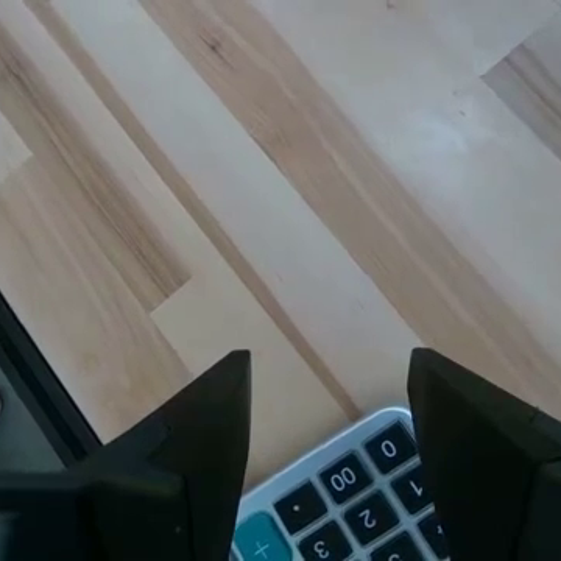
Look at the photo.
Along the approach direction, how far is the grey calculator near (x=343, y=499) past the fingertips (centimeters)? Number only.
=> 5.6
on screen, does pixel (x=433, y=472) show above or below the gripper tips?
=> below
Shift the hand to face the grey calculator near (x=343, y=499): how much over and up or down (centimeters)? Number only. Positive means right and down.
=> (+1.5, +9.1)
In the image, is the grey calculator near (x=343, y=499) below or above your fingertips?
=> below
